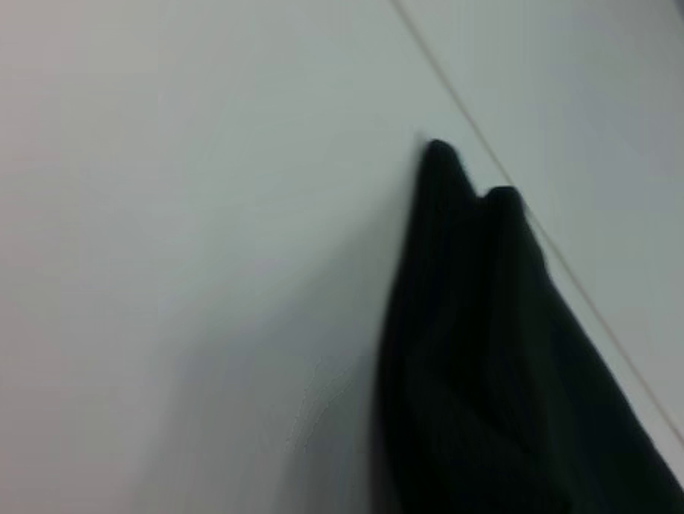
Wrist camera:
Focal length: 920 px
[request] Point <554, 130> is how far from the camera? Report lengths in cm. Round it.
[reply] Approximately 45 centimetres.
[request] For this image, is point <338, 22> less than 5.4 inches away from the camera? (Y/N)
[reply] N.
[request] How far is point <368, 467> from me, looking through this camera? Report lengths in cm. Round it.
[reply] Approximately 24 centimetres.
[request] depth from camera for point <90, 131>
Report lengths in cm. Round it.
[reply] Approximately 19 centimetres.
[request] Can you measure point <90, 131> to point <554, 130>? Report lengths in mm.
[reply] Approximately 308 millimetres.
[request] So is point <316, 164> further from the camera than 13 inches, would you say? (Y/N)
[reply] N.
